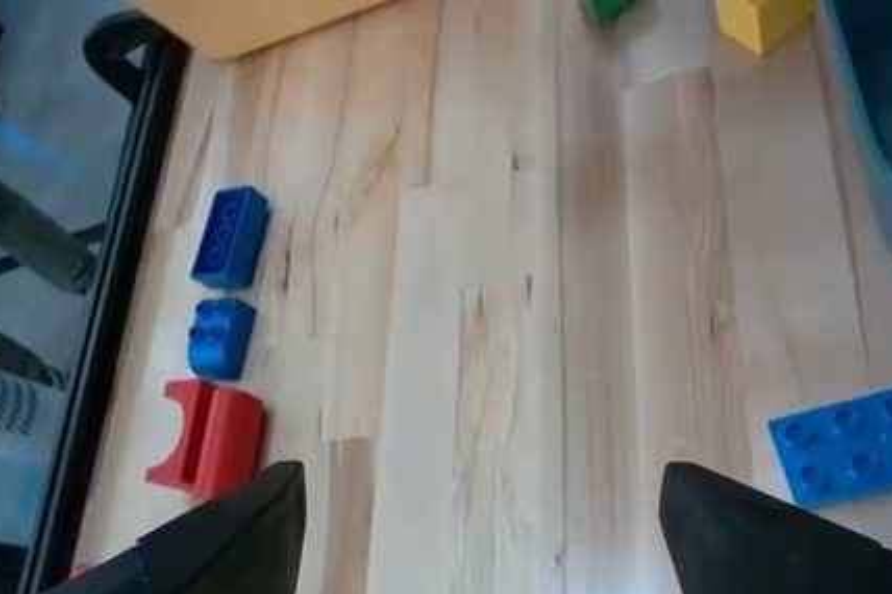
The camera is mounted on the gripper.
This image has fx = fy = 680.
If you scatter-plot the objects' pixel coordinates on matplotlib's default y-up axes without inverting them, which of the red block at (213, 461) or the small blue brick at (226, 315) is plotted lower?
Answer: the small blue brick
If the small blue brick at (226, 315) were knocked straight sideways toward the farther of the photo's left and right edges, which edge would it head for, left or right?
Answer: right
